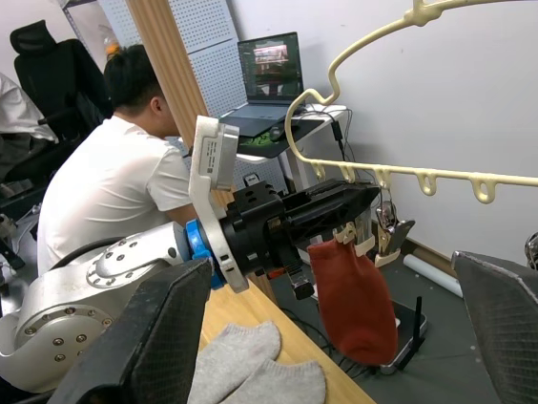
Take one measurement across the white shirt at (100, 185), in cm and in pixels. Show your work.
True span ≈ 33.3 cm
Edge pixels: (41, 210), (180, 152)
Span in the image = √((180 − 41)² + (210 − 152)²) = 151 px
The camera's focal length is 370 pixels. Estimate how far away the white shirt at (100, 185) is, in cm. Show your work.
Distance from the camera = focal length × true span ÷ span in the image = 370 × 33.3 ÷ 151 = 81.6 cm
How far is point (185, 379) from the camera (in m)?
0.08
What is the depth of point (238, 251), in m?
0.25
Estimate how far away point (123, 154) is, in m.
0.84
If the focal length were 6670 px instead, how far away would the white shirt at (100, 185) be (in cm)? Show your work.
Distance from the camera = focal length × true span ÷ span in the image = 6670 × 33.3 ÷ 151 = 1470.9 cm
